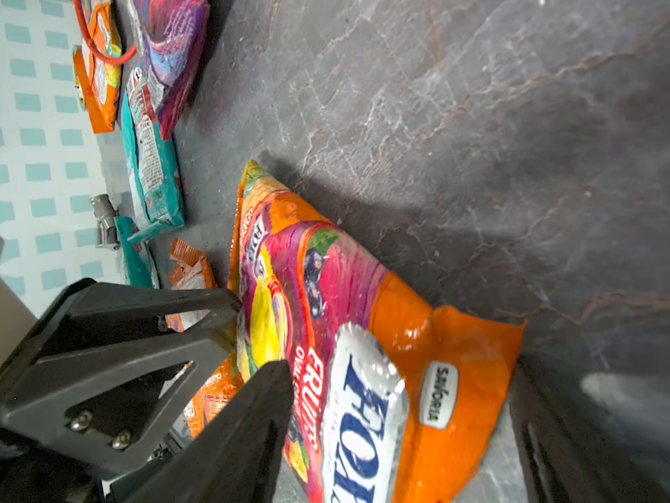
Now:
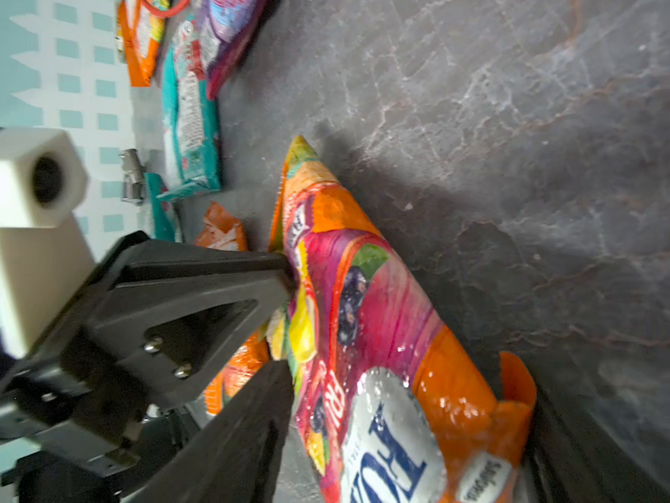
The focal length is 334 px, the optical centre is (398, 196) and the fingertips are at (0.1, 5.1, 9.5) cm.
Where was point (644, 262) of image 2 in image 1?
[509, 247]
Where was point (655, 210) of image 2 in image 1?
[510, 203]
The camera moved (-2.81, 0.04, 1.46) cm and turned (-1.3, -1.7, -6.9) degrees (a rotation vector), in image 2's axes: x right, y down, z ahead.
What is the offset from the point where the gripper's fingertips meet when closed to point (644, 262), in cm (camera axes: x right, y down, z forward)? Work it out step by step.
Same point in image 1: (509, 247)
Lens distortion: small
Without the rotation = (509, 247) rotated by (1.3, 1.7, 6.9) degrees = (513, 253)
Shift in x = 513 - 644 = -131 px
Pixels from centre = 513 - 398 = 115 px
Depth = (focal length * move right - pixels from centre * move ahead) / shift = (334 * (-2.81) - 115 * 1.46) / (-131) = (-938.54 - 167.9) / (-131) = -1106.44 / (-131) = 8.4 cm
Right of the camera = (x - centre x) * depth / focal length = (644 - 398) * 8.4 / 334 = 6.2 cm
Down from the camera = (y - centre y) * depth / focal length = (262 - 196) * 8.4 / 334 = 1.7 cm
Offset = (right, down, depth) - fingertips = (6.2, 1.7, 8.4) - (0.1, 5.1, 9.5) = (6.1, -3.4, -1.1) cm
Would closing now pinch that exact spot? no
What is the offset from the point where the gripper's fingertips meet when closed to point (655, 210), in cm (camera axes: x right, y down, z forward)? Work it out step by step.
Same point in image 1: (510, 203)
Lens distortion: small
Without the rotation = (510, 203) rotated by (1.3, 1.7, 6.9) degrees = (520, 210)
Shift in x = 520 - 655 = -135 px
Pixels from centre = 520 - 398 = 122 px
Depth = (focal length * move right - pixels from centre * move ahead) / shift = (334 * (-2.81) - 122 * 1.46) / (-135) = (-938.54 - 178.12) / (-135) = -1116.66 / (-135) = 8.3 cm
Right of the camera = (x - centre x) * depth / focal length = (655 - 398) * 8.3 / 334 = 6.4 cm
Down from the camera = (y - centre y) * depth / focal length = (210 - 196) * 8.3 / 334 = 0.3 cm
Offset = (right, down, depth) - fingertips = (6.4, 0.3, 8.3) - (0.1, 5.1, 9.5) = (6.3, -4.8, -1.2) cm
Would closing now pinch that exact spot? no
